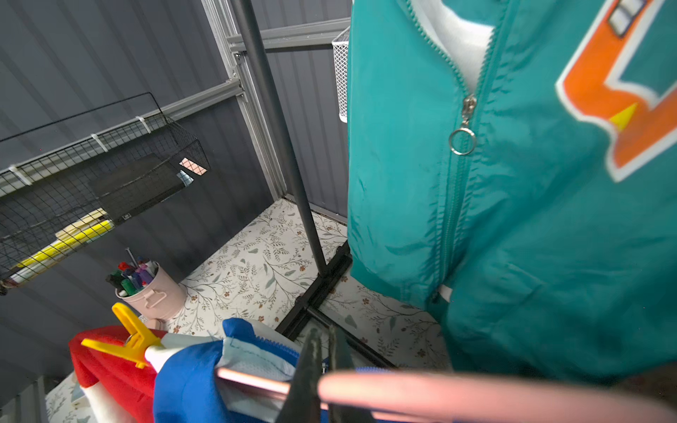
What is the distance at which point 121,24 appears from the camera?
477 millimetres

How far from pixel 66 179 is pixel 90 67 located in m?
0.209

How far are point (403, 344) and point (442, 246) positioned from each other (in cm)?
29.1

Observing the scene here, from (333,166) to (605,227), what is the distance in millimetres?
580

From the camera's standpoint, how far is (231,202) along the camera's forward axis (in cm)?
78.4

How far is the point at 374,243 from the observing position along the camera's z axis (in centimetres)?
32.5

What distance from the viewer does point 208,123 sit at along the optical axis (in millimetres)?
663

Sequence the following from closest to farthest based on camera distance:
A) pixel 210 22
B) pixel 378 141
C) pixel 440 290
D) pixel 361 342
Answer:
pixel 378 141
pixel 440 290
pixel 361 342
pixel 210 22

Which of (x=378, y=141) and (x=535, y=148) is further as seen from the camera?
(x=378, y=141)

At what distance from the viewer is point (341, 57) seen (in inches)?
13.39

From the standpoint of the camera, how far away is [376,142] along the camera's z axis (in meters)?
0.274

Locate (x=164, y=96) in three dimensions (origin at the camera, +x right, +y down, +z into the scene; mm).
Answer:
(-388, -246, 564)

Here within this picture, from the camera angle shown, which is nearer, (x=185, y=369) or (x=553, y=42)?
(x=553, y=42)

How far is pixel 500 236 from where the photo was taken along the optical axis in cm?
20.3

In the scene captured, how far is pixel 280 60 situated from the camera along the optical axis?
1.898 ft

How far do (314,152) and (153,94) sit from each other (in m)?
0.401

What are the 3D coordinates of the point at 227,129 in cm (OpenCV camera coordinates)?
(-29.9, -21.7, 70.9)
